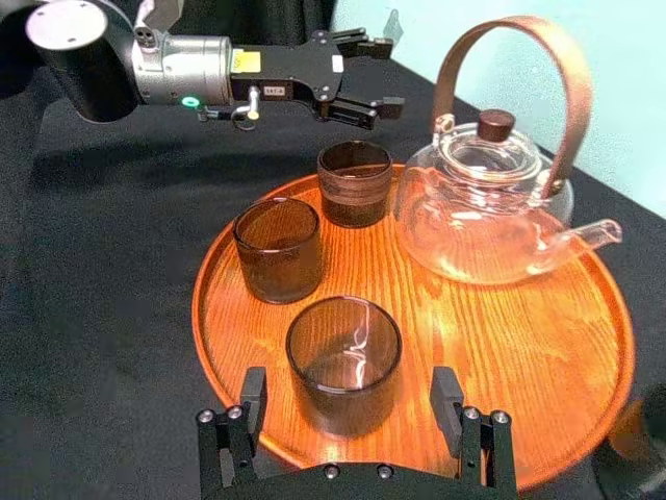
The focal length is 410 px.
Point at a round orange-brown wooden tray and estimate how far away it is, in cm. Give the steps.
Pixel: (539, 348)
Edge pixels: (195, 290), (620, 408)
Apparent size = sqrt((620 - 195)^2 + (408 - 290)^2) = 441 px
Real size ≈ 29.9 cm
Distance from the camera = focal length * real size / apparent size = 410 * 29.9 / 441 = 27.8 cm
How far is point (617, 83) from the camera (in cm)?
41.3
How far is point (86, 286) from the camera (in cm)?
35.6
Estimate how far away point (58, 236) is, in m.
0.409
